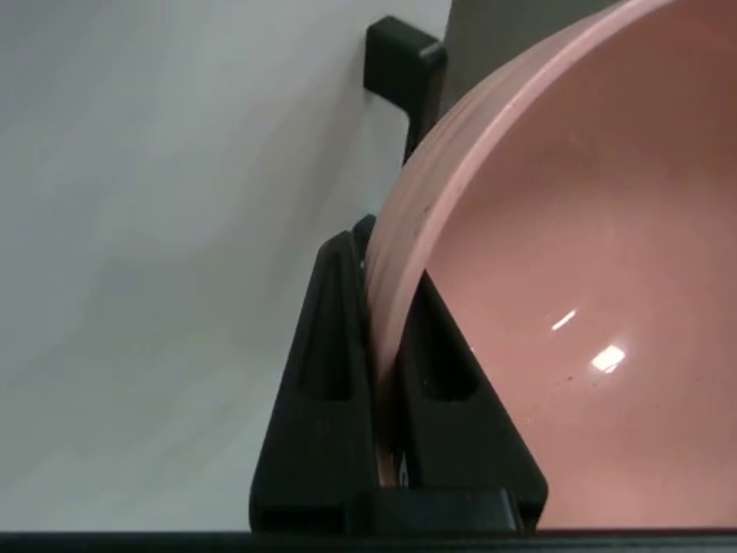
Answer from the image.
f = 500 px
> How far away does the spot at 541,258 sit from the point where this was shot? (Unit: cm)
15.5 cm
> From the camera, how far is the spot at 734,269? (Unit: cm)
15.4 cm
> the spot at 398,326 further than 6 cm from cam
Yes
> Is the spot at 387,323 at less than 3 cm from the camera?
No
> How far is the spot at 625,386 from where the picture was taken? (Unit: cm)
16.4 cm
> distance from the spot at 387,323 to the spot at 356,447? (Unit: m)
0.022 m
